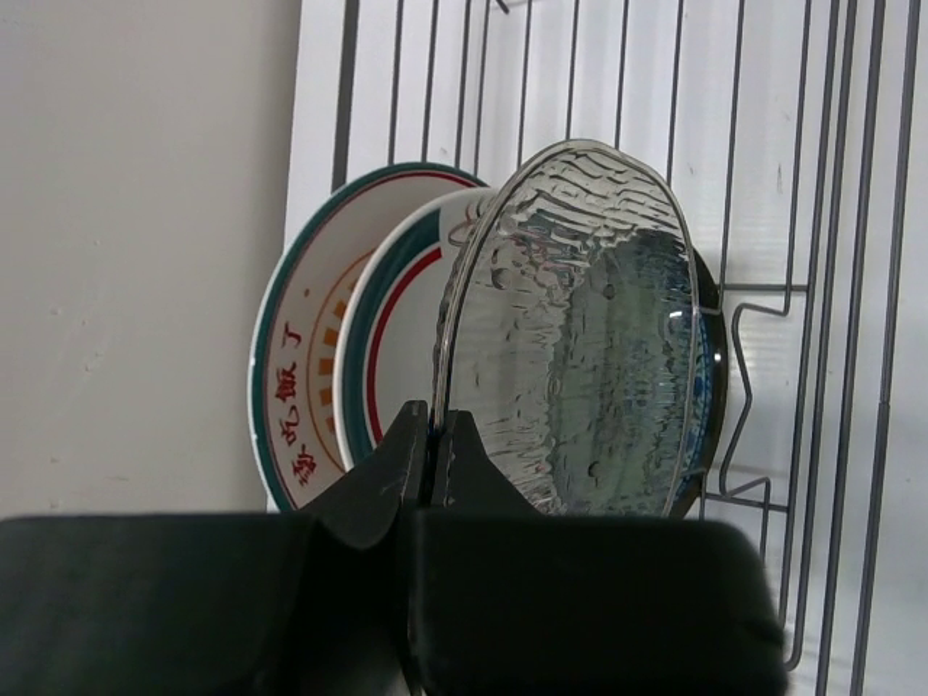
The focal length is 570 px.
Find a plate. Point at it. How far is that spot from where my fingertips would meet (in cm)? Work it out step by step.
Where the fingertips would meet: pixel (440, 416), depth ≈ 14.9 cm
Plate: pixel (308, 296), depth ≈ 22.9 cm
Forward = object depth − fingertip depth = 22.9 − 14.9 = 8.0 cm
Right of the fingertips ≈ -5.7 cm
Down from the fingertips ≈ -3.9 cm
Total distance = √(forward² + right² + down²) = √(8.0² + (-5.7)² + (-3.9)²) = 10.6 cm
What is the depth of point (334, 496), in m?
0.085
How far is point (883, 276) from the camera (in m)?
0.279
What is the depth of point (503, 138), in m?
0.381
